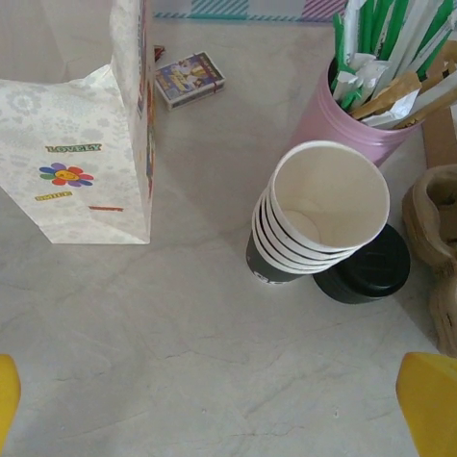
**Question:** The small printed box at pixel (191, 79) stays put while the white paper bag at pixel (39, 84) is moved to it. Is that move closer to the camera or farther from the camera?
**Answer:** farther

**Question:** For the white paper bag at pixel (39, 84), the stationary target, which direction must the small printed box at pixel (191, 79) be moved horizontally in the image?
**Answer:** left

